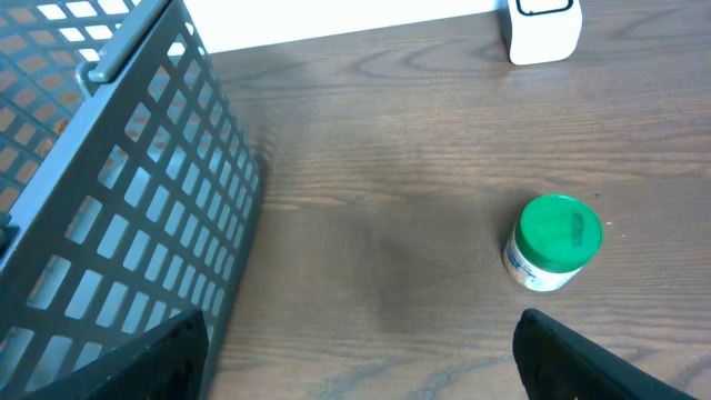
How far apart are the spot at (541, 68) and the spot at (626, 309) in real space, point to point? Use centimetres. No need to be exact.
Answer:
34 cm.
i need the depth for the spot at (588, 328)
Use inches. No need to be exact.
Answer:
13 in.
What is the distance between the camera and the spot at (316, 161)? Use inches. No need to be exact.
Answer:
19 in.
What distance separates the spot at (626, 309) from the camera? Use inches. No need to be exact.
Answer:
14 in.
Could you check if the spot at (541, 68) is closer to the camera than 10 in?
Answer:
No.
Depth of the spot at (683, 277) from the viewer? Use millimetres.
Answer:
348 mm.
